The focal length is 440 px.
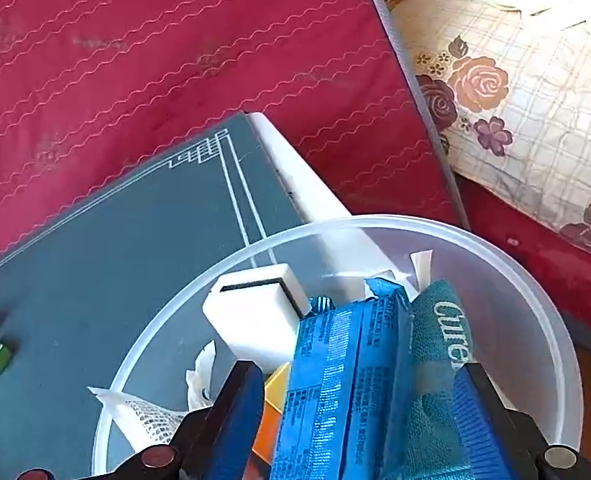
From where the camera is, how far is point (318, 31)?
69.9 centimetres

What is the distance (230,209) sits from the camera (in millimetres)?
397

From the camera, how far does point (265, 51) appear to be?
0.689 m

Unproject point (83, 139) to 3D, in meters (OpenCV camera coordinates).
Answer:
(-0.353, -0.166, 0.661)

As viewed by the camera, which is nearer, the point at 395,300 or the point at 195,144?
the point at 395,300

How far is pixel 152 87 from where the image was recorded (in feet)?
2.181

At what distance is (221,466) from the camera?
0.080 m

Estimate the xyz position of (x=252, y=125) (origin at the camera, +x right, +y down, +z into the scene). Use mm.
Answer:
(-56, -144, 545)

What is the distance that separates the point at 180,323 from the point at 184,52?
55.1 cm

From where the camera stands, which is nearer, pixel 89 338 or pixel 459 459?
pixel 459 459

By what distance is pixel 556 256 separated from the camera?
755 mm

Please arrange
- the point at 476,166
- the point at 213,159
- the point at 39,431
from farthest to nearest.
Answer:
the point at 476,166, the point at 213,159, the point at 39,431

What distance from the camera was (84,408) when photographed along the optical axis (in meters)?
0.269

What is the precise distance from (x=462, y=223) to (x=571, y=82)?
1.201 feet

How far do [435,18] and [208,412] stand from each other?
3.436 feet

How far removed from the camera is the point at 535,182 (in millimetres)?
751

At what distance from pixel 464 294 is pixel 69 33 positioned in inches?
28.62

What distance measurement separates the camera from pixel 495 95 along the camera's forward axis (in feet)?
2.570

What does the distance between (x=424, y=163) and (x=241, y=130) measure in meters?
0.394

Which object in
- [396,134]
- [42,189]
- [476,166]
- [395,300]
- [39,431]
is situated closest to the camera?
[395,300]

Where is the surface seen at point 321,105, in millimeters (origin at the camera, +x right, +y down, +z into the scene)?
(41, -227, 727)

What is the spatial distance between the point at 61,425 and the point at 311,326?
8.64 inches

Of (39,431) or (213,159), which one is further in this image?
(213,159)
